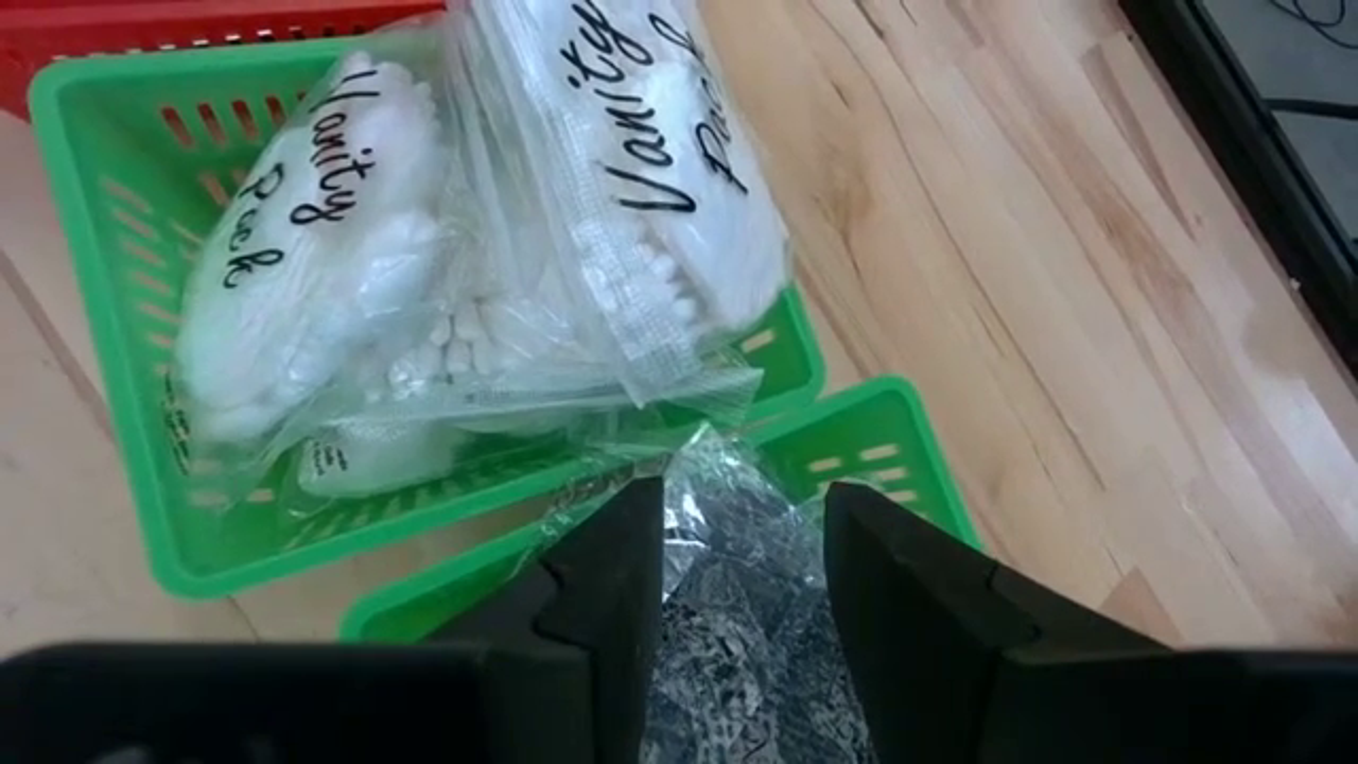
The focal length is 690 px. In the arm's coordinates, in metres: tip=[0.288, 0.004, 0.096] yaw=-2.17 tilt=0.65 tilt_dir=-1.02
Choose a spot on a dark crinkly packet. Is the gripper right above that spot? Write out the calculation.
Dark crinkly packet: at (741, 605)
Where the gripper would land: (605, 522)
Error right in the picture: about 0.017 m
Error up in the picture: about -0.020 m
Picture right, in the arm's axes = (cos(yaw), sin(yaw)) = (cos(-2.17), sin(-2.17)) = (-0.564, -0.826)
Picture up, in the arm's axes = (-sin(yaw), cos(yaw)) = (0.826, -0.564)
Move = error right * picture right + error up * picture up = 0.017 * (-0.564, -0.826) + (-0.020) * (0.826, -0.564) = (-0.026, -0.003) m
Target = tip + move = (0.288, 0.004) + (-0.026, -0.003) = (0.262, 0.001) m
Distance to move = sqrt((-0.026)^2 + (-0.003)^2) = 0.026 m
Lined up (within 0.02 m)? 0.026 >= 0.02, so no
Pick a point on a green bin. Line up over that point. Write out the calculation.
Green bin: at (902, 433)
Where the gripper would land: (605, 522)
Error right in the picture: about 0.074 m
Error up in the picture: about 0.024 m
Picture right, in the arm's axes = (cos(yaw), sin(yaw)) = (cos(-2.17), sin(-2.17)) = (-0.564, -0.826)
Picture up, in the arm's axes = (-sin(yaw), cos(yaw)) = (0.826, -0.564)
Move = error right * picture right + error up * picture up = 0.074 * (-0.564, -0.826) + 0.024 * (0.826, -0.564) = (-0.022, -0.075) m
Target = tip + move = (0.288, 0.004) + (-0.022, -0.075) = (0.266, -0.071) m
Distance to move = sqrt((-0.022)^2 + (-0.075)^2) = 0.078 m
Lined up before the move (within 0.02 m)? 0.078 >= 0.02, so no
